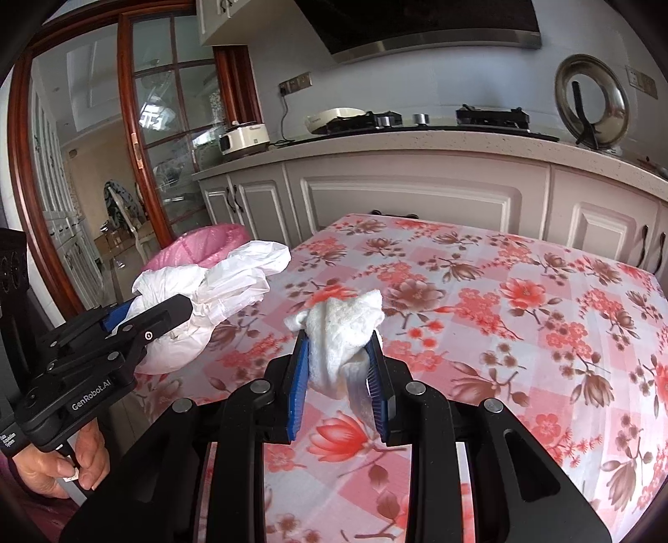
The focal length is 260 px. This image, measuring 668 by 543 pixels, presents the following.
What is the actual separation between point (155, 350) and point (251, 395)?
0.367 ft

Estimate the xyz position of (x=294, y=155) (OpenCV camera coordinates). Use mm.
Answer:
(-120, -349, 680)

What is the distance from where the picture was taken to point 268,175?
2.724 ft

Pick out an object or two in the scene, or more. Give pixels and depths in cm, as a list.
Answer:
- pink flowered cloth (521, 301): 27.9 cm

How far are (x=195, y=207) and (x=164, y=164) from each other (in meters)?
0.351

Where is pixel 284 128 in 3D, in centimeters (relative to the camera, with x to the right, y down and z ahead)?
(-31.7, -90.4, 137.7)

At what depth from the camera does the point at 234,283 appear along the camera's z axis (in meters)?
0.159

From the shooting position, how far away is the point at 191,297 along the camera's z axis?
0.154 m

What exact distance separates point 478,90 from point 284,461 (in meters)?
1.175

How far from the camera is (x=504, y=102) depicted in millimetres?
650

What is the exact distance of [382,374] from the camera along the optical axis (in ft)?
0.266

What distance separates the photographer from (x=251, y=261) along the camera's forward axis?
168mm

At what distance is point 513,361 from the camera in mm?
213

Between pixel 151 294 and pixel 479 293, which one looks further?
pixel 479 293

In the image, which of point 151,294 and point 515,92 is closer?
point 151,294

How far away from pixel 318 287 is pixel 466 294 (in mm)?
219

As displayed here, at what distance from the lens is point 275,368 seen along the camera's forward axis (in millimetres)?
90

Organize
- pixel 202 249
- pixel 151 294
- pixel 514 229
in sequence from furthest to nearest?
pixel 202 249
pixel 514 229
pixel 151 294
